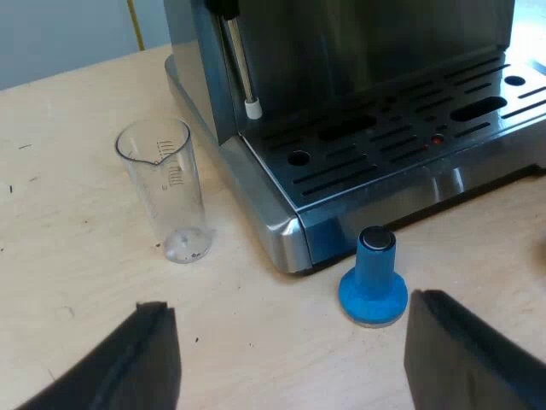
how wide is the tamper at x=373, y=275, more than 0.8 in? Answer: Yes
